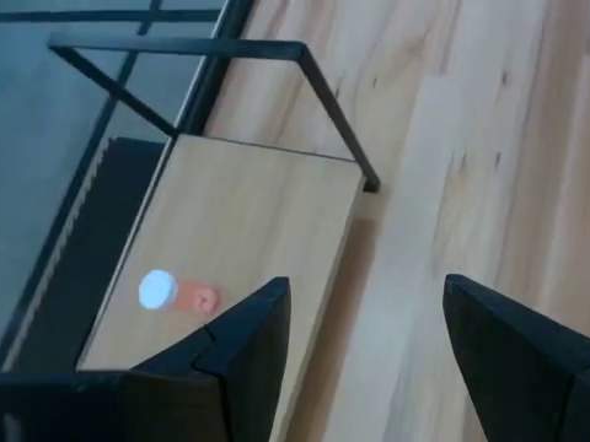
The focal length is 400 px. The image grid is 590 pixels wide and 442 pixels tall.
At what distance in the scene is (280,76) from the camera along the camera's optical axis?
440mm

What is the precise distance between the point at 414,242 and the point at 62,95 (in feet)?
7.415

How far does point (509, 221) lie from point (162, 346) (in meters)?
0.300

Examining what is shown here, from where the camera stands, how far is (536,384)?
6.2 cm

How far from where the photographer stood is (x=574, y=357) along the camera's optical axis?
57 millimetres

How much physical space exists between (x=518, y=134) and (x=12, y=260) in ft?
6.969

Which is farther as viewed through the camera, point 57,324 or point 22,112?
point 22,112

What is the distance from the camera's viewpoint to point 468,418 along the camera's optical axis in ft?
0.889

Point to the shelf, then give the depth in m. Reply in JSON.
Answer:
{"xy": [240, 233], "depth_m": 0.341}

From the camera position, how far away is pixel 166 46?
0.245 metres

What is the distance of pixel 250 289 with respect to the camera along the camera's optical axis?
0.322 m

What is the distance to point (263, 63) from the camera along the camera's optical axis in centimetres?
45.6

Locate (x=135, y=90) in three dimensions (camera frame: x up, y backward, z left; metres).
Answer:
(0.594, -1.872, 0.716)

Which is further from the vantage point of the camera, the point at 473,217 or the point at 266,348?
the point at 473,217

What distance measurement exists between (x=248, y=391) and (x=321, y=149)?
0.335m

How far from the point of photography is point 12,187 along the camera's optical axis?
2020 millimetres

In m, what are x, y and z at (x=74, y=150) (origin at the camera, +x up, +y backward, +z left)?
(0.325, -1.921, 1.011)

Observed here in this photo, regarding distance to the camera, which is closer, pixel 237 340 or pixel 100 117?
pixel 237 340
